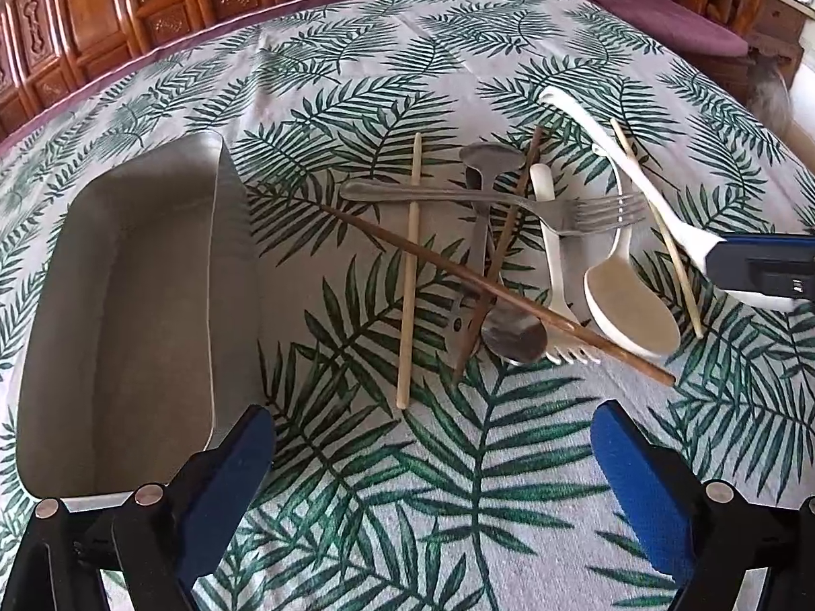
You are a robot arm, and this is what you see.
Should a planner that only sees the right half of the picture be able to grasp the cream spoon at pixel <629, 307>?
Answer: Yes.
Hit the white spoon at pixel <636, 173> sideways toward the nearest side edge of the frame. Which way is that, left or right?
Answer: Right.
